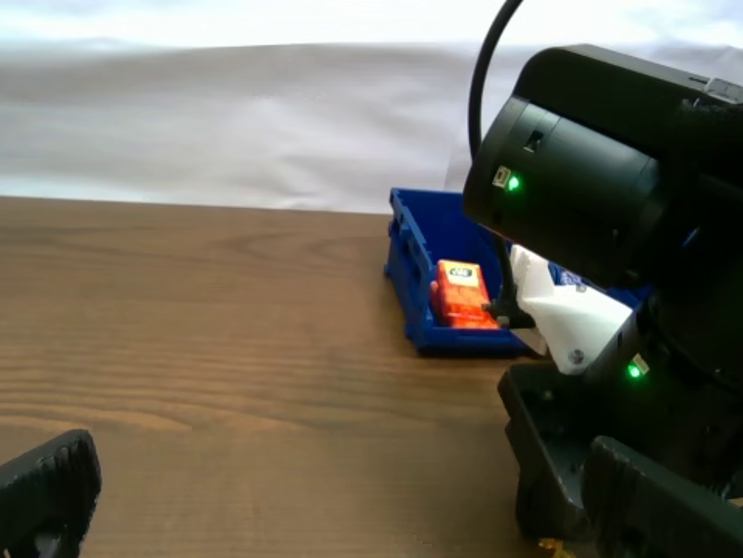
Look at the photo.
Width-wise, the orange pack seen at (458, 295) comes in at 44 millimetres.
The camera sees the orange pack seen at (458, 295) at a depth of 396 millimetres.
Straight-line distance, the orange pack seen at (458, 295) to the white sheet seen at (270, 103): 310 millimetres.
